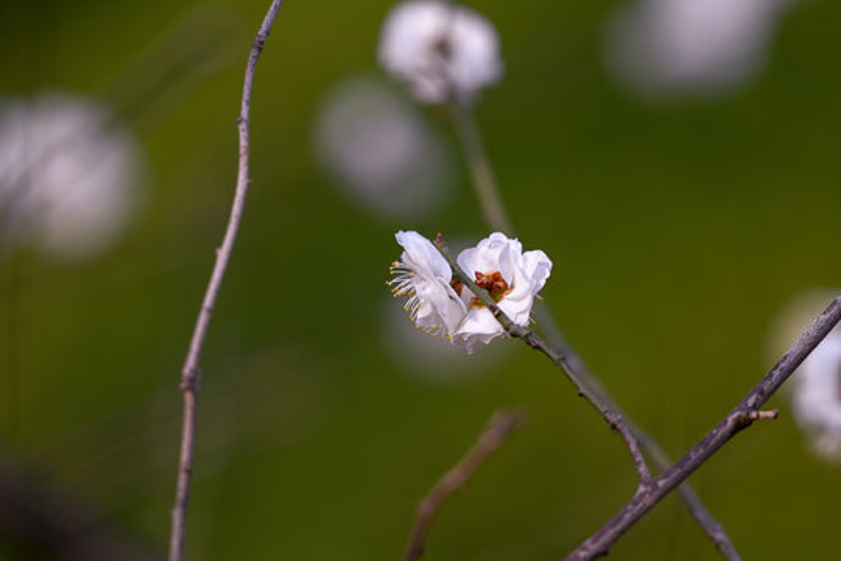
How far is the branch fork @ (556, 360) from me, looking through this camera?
27.1 centimeters

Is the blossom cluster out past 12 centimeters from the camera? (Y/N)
Y

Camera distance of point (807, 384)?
43.6 centimeters

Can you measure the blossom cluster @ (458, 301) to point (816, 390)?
18.7 centimeters

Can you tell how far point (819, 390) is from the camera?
43.2 centimeters

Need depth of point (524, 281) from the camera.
29.6 centimeters

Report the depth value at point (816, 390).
43.3 centimeters

